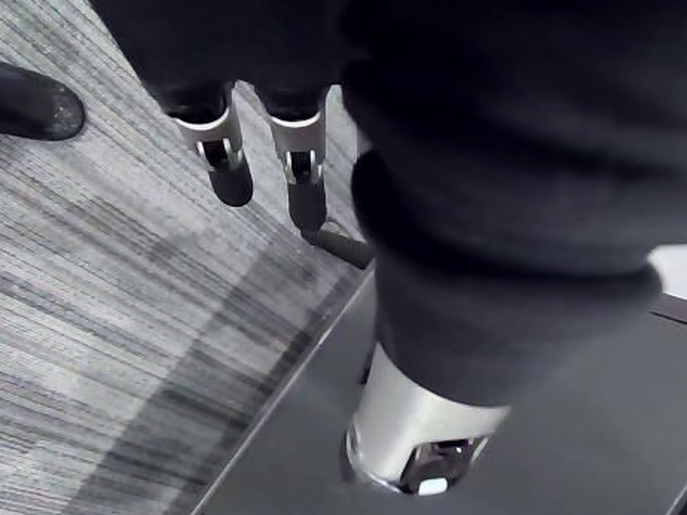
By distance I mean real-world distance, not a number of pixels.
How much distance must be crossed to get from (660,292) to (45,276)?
62.2 centimetres

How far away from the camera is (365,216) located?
73 mm

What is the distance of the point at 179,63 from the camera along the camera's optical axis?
0.269 ft

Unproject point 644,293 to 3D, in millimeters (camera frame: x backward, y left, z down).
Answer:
(-64, -44, 5)

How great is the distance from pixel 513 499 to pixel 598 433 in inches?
2.51

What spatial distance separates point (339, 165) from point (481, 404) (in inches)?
24.93

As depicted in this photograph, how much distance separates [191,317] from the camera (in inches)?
25.25

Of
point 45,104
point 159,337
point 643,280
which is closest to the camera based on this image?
point 643,280

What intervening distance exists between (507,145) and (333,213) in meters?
0.65

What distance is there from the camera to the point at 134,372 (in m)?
0.62

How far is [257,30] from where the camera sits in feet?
0.24

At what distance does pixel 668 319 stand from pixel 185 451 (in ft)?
2.19

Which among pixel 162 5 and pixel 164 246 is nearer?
pixel 162 5

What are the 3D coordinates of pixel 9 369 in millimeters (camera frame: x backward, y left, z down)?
(-551, 401, 137)

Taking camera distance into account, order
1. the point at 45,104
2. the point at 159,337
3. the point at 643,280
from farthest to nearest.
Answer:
the point at 159,337, the point at 45,104, the point at 643,280

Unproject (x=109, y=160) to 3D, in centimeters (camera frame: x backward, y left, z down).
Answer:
(-54.6, 27.2, -11.1)

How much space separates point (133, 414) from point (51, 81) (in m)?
0.43

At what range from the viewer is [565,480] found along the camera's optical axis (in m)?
0.25

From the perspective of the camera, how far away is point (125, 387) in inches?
24.54

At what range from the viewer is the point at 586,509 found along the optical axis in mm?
233

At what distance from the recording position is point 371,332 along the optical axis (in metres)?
0.42

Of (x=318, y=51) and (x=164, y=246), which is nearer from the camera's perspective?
(x=318, y=51)

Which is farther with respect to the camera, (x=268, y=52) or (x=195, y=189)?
(x=195, y=189)
